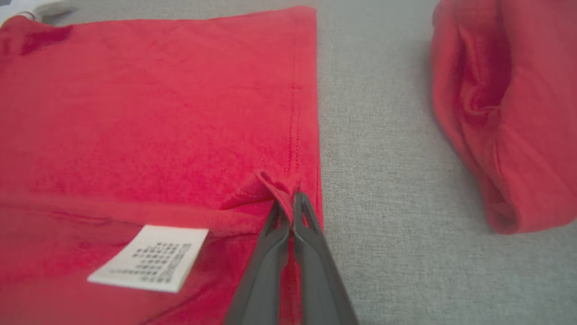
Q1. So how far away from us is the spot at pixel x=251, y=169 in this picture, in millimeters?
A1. The spot at pixel x=251, y=169 sits about 131 mm away.

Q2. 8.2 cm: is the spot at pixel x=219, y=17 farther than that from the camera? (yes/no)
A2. Yes

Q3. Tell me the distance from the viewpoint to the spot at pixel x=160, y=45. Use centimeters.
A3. Roughly 18.1 cm from the viewpoint.

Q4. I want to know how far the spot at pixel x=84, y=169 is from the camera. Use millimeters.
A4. 132 mm from the camera.

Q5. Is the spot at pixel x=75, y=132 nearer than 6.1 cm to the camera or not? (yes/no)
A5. No

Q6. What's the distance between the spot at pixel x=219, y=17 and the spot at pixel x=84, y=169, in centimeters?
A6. Just about 16.4 cm.

